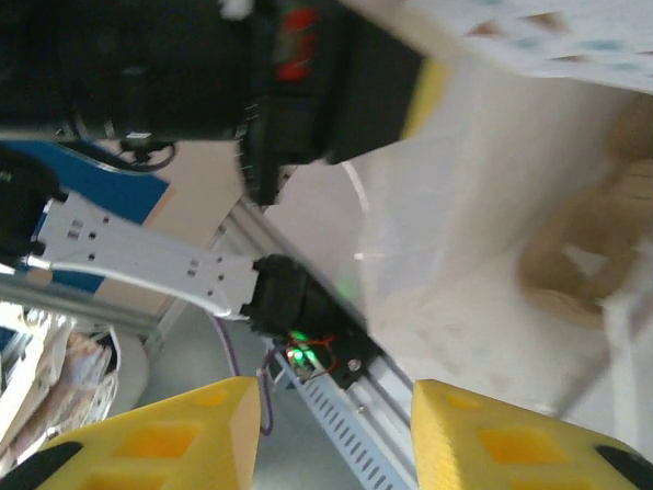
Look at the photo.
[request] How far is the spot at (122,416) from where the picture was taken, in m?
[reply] 0.073 m
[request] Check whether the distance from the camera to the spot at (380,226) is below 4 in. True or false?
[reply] false
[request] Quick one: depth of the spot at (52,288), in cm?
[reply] 67.3 cm
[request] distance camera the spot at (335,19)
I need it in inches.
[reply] 5.3 in
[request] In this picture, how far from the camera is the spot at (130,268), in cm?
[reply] 38.4 cm
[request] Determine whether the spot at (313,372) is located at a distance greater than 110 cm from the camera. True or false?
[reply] false
